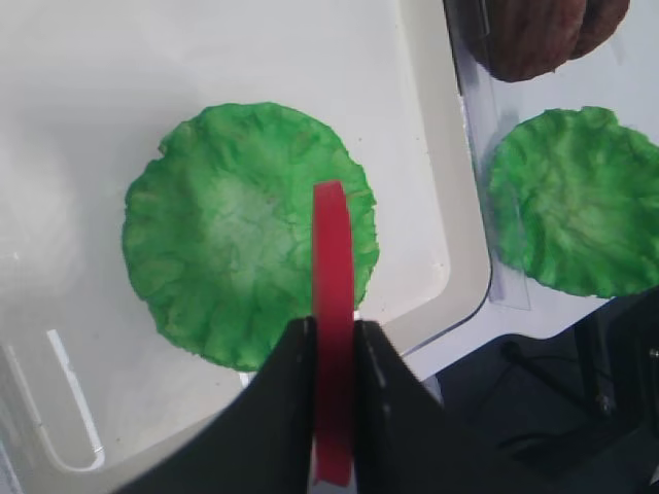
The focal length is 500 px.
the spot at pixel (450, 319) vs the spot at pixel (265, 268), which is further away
Probably the spot at pixel (450, 319).
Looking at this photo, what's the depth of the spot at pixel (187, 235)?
That's 212 mm.
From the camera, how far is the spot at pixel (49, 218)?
It's roughly 205 mm from the lens.
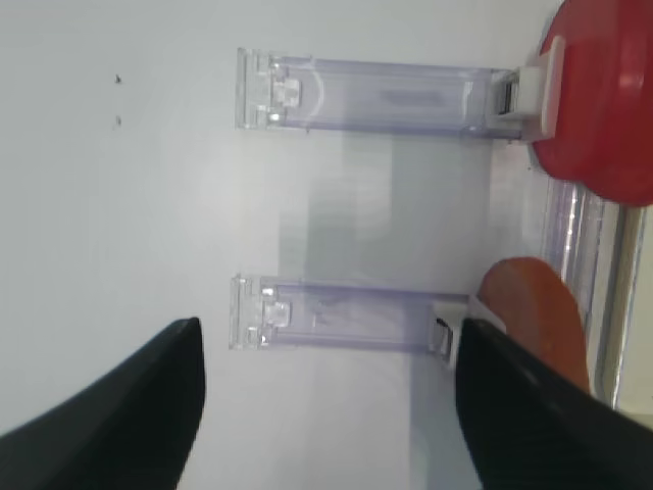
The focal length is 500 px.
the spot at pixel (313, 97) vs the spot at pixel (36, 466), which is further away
Probably the spot at pixel (313, 97).
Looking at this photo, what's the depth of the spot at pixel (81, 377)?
That's 278 mm.
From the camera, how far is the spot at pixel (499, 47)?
It's roughly 254 mm from the lens.
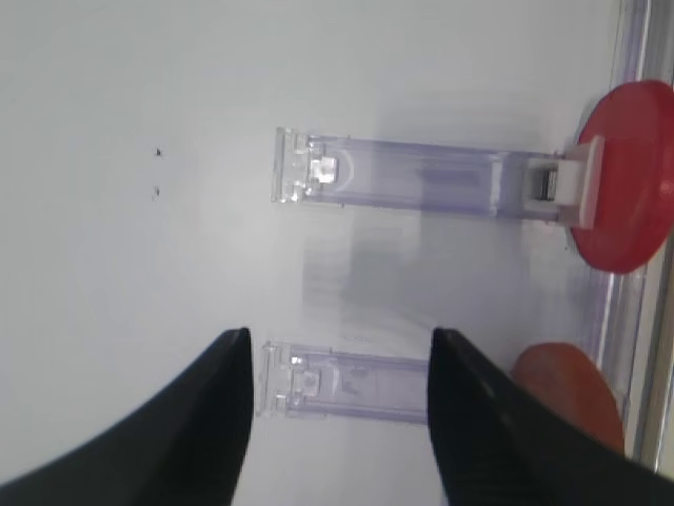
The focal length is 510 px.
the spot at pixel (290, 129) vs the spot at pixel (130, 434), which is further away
Probably the spot at pixel (290, 129).
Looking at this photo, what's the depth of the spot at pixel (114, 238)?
That's 275 mm.
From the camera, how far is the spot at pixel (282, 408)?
It's roughly 279 mm from the lens.
